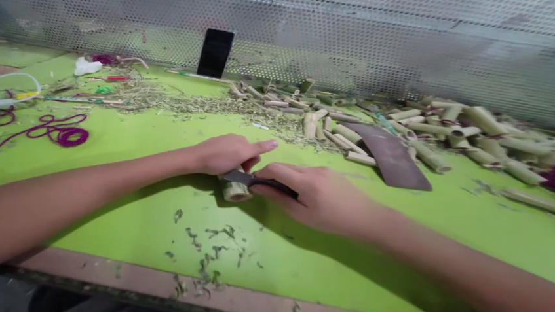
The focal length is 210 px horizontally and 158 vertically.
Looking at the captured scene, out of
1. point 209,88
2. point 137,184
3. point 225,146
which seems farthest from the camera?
point 209,88

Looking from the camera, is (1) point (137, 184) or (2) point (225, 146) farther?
(2) point (225, 146)

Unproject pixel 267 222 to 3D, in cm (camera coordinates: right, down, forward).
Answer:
(-1.7, 10.3, 28.5)

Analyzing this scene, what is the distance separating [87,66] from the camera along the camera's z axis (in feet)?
1.120

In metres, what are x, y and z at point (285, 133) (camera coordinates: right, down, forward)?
(0.014, -0.059, 0.442)

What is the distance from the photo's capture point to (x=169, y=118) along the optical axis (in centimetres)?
35.6

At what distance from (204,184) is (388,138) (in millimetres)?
384

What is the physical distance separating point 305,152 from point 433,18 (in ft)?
1.530

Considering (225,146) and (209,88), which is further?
(209,88)

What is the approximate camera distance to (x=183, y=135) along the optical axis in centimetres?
33.6

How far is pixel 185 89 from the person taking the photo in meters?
0.450

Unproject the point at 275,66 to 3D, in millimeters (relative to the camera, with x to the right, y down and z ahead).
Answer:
(2, -327, 558)

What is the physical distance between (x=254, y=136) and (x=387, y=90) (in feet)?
1.642

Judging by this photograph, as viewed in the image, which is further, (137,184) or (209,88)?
(209,88)

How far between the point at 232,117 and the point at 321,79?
344 millimetres

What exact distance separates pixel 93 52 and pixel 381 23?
75.2 cm

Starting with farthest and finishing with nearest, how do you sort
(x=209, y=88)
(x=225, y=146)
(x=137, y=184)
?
(x=209, y=88), (x=225, y=146), (x=137, y=184)

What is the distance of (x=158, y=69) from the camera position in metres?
0.480

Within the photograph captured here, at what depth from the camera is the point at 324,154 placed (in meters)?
0.438

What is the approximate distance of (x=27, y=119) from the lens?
0.223 metres

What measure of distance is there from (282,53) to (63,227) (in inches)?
24.26

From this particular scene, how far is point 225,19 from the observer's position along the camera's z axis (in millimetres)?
416

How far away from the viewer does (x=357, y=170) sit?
1.422 feet
